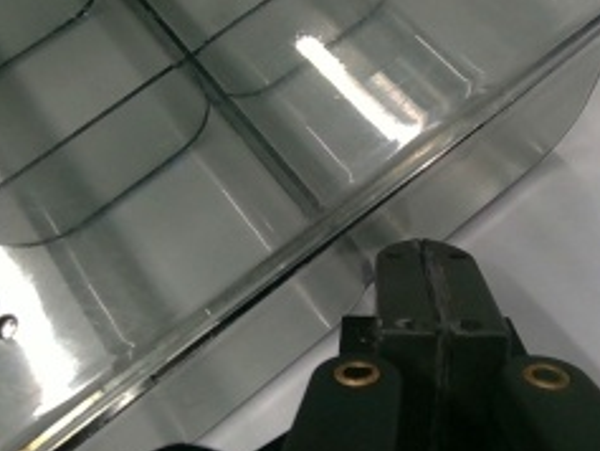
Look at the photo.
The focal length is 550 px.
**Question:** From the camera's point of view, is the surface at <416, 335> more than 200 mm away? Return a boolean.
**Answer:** False

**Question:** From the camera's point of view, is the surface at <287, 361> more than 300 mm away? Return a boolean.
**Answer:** False

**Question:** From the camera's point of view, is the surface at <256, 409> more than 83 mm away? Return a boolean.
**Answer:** True

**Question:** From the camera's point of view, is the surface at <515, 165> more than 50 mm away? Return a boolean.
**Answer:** True

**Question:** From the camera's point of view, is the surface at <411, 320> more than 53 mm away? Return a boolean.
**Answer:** True

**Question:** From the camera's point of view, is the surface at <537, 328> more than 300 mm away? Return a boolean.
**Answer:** False

